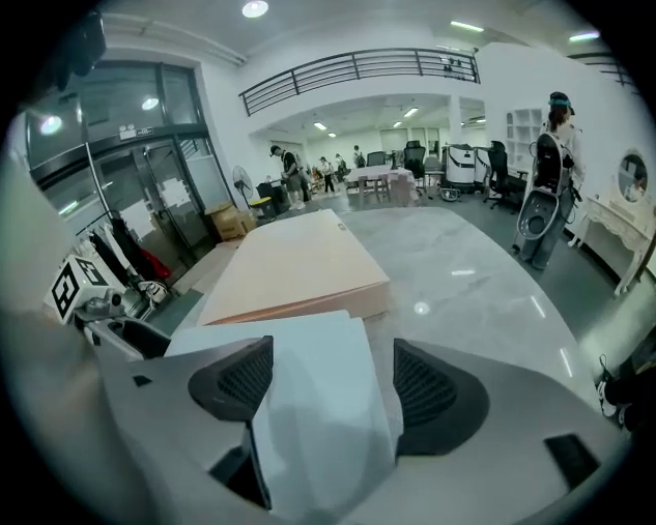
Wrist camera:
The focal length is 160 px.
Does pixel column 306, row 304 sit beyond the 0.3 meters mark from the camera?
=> no
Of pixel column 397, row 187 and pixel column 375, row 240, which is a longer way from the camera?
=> pixel column 397, row 187
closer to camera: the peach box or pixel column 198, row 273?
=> the peach box
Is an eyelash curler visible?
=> no
